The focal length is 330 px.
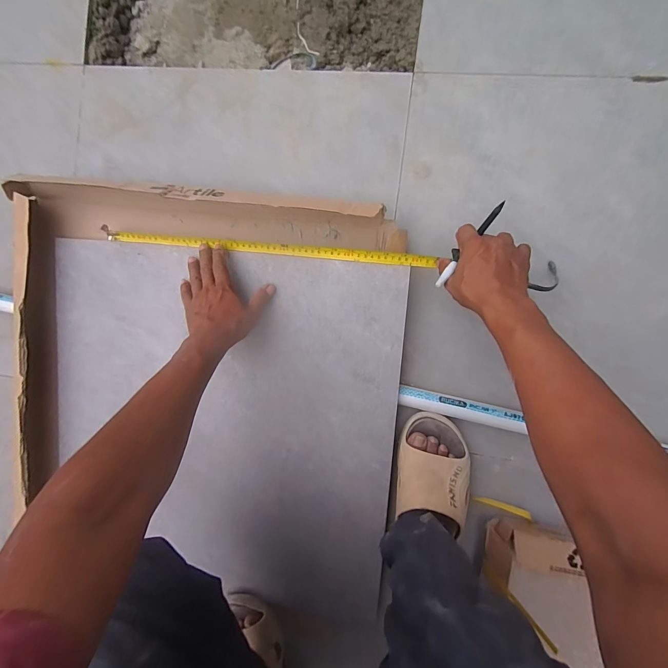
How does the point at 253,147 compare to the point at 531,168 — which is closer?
the point at 531,168

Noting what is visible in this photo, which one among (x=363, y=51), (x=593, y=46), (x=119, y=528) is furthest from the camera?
(x=363, y=51)

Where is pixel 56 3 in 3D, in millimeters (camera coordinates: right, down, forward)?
(-498, -592, 590)

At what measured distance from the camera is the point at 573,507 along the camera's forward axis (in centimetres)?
25.6

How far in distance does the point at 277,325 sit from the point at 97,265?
32.1cm

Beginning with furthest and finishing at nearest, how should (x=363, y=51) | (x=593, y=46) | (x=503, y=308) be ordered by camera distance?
(x=363, y=51)
(x=593, y=46)
(x=503, y=308)

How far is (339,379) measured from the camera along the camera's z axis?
20.07 inches

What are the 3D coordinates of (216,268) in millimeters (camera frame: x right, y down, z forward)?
(-170, -96, 479)

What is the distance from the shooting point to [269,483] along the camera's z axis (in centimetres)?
54.8

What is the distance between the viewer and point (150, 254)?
53.7cm

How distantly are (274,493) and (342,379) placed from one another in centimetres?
22.7

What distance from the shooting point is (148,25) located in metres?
0.626

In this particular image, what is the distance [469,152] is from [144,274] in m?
0.555

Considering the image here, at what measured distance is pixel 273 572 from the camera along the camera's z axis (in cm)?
56.3

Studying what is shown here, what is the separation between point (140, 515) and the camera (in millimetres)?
273

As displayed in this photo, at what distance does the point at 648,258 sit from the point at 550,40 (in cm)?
35.5

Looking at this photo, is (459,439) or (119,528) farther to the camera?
(459,439)

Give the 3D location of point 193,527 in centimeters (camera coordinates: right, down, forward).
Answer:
(-24.0, 33.1, 56.2)

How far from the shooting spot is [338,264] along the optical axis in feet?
1.613

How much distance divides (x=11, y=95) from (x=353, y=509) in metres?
0.976

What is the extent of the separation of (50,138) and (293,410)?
668 mm

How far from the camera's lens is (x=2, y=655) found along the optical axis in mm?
175

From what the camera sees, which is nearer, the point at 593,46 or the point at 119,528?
the point at 119,528
